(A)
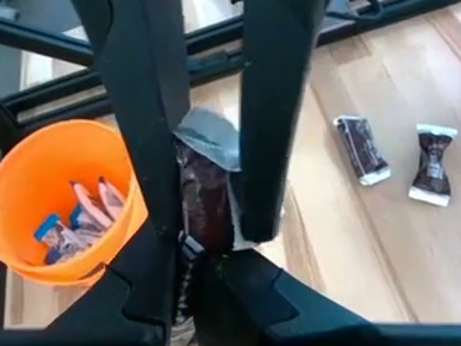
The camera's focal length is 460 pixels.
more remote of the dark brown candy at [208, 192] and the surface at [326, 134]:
The surface at [326, 134]
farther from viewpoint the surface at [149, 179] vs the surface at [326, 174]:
The surface at [326, 174]
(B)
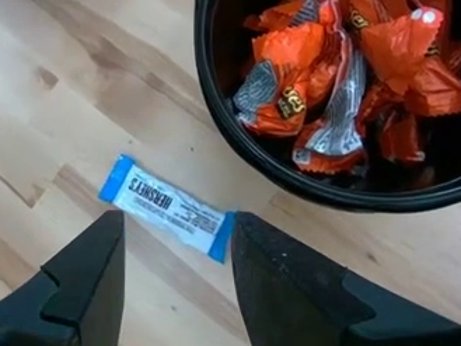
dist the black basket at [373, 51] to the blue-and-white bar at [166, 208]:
14.9 cm
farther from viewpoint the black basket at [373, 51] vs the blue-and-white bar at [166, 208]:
The blue-and-white bar
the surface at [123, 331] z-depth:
30.5 cm
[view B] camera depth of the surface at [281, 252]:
8.6 cm
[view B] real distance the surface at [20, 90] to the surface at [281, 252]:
29.7 cm
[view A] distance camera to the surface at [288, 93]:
7.8 cm
